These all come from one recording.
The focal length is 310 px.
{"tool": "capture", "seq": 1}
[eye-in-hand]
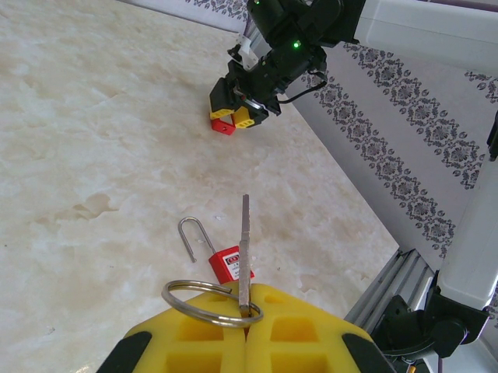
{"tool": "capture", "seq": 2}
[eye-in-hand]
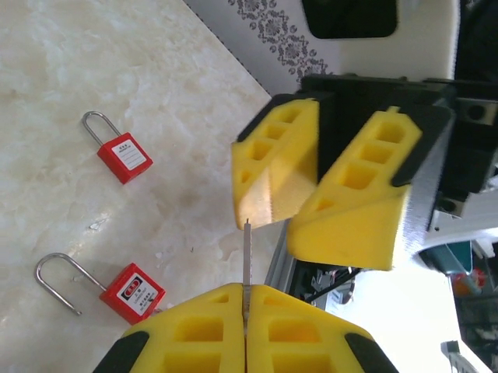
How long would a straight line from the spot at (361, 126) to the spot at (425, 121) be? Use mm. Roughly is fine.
41 mm

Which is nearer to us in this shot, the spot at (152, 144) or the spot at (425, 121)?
The spot at (425, 121)

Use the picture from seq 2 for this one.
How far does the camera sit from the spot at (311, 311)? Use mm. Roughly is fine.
74 mm

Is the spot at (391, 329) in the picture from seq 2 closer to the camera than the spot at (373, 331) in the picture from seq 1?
Nope

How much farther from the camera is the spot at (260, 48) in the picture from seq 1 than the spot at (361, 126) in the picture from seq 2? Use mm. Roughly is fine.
743 mm

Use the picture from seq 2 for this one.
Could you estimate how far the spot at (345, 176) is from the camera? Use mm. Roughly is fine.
104 mm

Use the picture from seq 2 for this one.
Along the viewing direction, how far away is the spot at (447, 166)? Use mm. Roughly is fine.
132 mm

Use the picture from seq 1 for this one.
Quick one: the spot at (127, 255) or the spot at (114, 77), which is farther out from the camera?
The spot at (114, 77)

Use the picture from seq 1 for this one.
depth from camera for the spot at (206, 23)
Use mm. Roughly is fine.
775 mm

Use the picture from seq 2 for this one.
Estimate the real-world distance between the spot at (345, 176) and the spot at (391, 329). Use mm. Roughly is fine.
604 mm

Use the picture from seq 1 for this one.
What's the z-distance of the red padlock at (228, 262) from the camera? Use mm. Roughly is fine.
365 mm

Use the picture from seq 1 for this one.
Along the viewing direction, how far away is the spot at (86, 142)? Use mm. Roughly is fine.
369 mm

